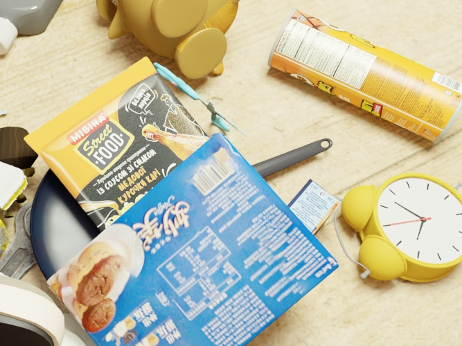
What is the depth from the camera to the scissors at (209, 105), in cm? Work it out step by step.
Edge pixels: (154, 62), (229, 130)
True size across the line of sight ≈ 11.1 cm
Size in the image = sqrt((229 - 154)^2 + (130 - 62)^2) = 101 px
Focal length ≈ 640 px
Distance from the camera = focal length * true size / size in the image = 640 * 11.1 / 101 = 70.3 cm
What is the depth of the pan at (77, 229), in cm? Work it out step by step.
Edge pixels: (42, 273), (331, 141)
True size across the line of sight ≈ 34.1 cm
Size in the image = sqrt((331 - 42)^2 + (273 - 141)^2) = 318 px
Distance from the camera = focal length * true size / size in the image = 640 * 34.1 / 318 = 68.6 cm
